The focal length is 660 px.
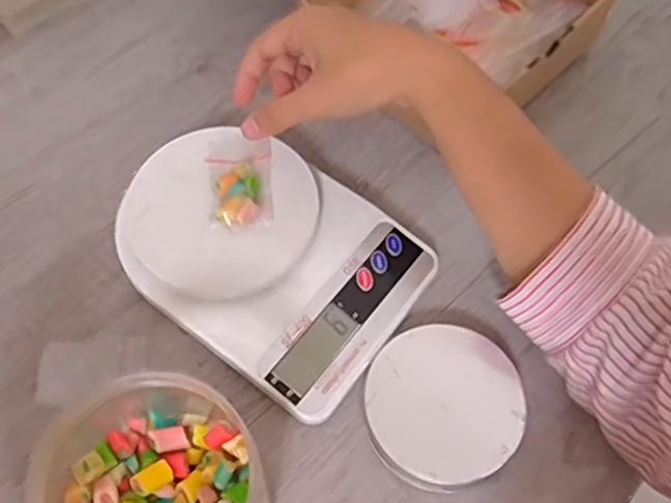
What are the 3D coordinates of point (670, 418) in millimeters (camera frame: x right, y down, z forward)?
(152, 76, 302)

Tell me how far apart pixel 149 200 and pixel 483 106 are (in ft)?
0.65

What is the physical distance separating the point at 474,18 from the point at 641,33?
0.450 ft

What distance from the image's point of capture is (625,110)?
492 mm

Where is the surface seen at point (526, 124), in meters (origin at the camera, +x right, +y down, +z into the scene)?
(0.096, -0.064, 0.334)

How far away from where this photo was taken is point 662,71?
50.2cm

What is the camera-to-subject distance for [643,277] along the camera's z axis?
12.44 inches

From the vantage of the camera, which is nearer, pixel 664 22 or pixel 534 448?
pixel 534 448

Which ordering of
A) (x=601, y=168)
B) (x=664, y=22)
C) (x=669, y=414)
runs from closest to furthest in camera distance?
(x=669, y=414) → (x=601, y=168) → (x=664, y=22)

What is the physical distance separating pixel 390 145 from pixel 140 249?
0.602ft

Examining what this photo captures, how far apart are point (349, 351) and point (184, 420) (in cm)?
9.7

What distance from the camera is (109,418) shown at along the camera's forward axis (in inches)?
12.60

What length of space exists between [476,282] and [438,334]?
5.1 cm

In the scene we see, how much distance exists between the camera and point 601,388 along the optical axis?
323mm

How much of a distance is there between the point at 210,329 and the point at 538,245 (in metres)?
0.18

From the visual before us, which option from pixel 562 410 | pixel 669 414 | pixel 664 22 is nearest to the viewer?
pixel 669 414

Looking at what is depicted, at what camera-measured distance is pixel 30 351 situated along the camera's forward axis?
382 mm

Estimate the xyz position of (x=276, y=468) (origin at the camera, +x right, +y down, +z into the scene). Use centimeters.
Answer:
(-3.1, 11.6, 35.4)

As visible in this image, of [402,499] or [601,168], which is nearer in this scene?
[402,499]

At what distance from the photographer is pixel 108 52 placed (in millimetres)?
498

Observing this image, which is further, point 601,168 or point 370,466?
point 601,168

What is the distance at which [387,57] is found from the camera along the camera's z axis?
32.3 cm

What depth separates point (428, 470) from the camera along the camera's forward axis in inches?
13.44
